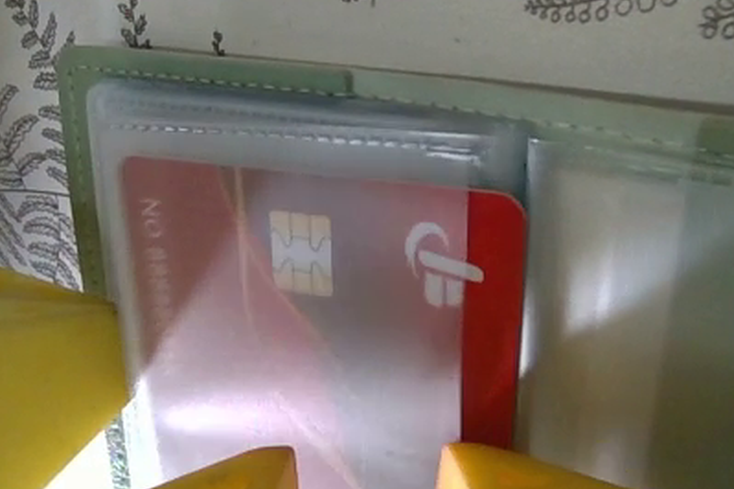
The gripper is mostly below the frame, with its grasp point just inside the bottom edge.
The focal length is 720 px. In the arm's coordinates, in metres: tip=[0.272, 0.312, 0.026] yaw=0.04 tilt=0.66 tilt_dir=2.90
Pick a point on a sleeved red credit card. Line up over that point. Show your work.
Sleeved red credit card: at (379, 272)
Spot straight below the gripper: (417, 443)
Error right in the picture ≈ -0.005 m
Error up in the picture ≈ 0.024 m
Picture right, in the arm's axes = (cos(yaw), sin(yaw)) = (cos(0.04), sin(0.04)) = (0.999, 0.040)
Picture up, in the arm's axes = (-sin(yaw), cos(yaw)) = (-0.040, 0.999)
Move = error right · picture right + error up · picture up = -0.005 · (0.999, 0.040) + 0.024 · (-0.040, 0.999) = (-0.006, 0.024) m
Goal = tip + move = (0.272, 0.312) + (-0.006, 0.024) = (0.266, 0.336) m
Distance to move = √((-0.006)² + 0.024²) = 0.025 m
Lined up to begin with (within 0.02 m)? 0.025 ≥ 0.02, so no
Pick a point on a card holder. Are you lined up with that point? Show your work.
Card holder: at (306, 76)
Spot straight below the gripper: (417, 443)
Error right in the picture ≈ -0.018 m
Error up in the picture ≈ 0.050 m
Picture right, in the arm's axes = (cos(yaw), sin(yaw)) = (cos(0.04), sin(0.04)) = (0.999, 0.040)
Picture up, in the arm's axes = (-sin(yaw), cos(yaw)) = (-0.040, 0.999)
Move = error right · picture right + error up · picture up = -0.018 · (0.999, 0.040) + 0.050 · (-0.040, 0.999) = (-0.020, 0.049) m
Goal = tip + move = (0.272, 0.312) + (-0.020, 0.049) = (0.252, 0.361) m
Distance to move = √((-0.020)² + 0.049²) = 0.053 m
Lined up (within 0.02 m)? 0.053 ≥ 0.02, so no
